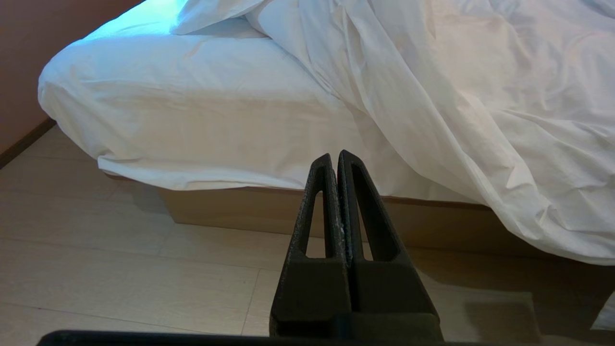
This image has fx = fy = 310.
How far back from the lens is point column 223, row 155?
733 mm.
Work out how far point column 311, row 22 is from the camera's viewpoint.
594 mm.
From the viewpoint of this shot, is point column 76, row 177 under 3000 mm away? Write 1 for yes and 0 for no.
1
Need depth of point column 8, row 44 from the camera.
1309 mm.
